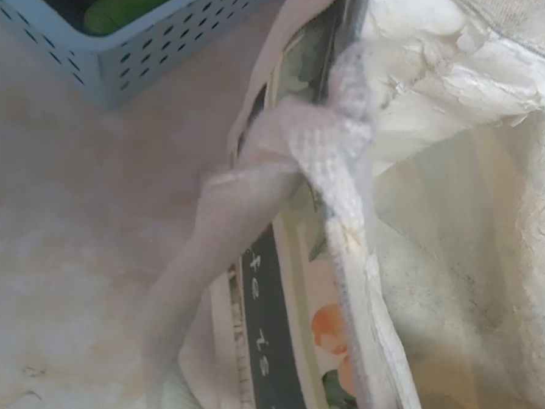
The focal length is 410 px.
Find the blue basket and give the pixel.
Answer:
(140, 51)

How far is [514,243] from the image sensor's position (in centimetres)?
18.5

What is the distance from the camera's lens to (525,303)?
0.188 meters

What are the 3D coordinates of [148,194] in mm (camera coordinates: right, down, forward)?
(-73, -5, 301)

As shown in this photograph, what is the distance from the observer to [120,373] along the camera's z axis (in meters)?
0.270

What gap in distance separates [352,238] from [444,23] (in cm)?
8.5

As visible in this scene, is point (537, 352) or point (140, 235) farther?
point (140, 235)

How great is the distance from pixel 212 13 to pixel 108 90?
3.13 inches

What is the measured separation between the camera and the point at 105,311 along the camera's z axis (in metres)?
0.278

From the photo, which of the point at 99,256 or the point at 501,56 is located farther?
the point at 99,256

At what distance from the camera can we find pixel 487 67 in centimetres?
13.7

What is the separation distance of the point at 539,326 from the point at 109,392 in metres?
0.246

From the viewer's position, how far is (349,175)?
7.3 centimetres

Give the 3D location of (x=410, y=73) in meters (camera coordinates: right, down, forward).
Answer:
(0.051, -0.046, 0.146)

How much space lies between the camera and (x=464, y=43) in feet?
0.417

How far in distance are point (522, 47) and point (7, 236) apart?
0.908ft

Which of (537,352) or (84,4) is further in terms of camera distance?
(84,4)

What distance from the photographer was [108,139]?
304 millimetres
